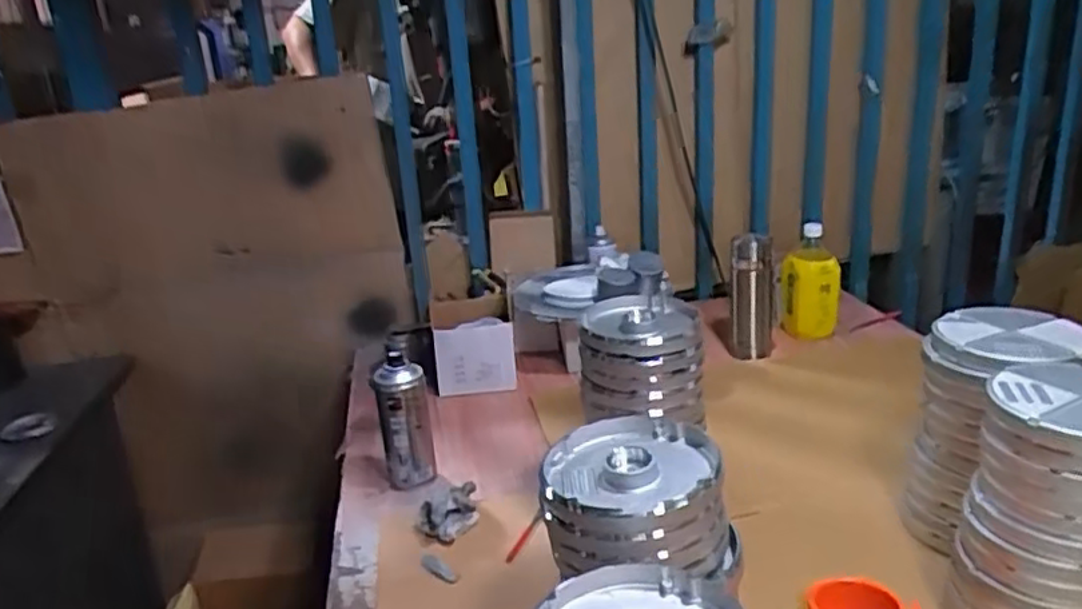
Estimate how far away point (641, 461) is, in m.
0.592
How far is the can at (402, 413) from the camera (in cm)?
98.4
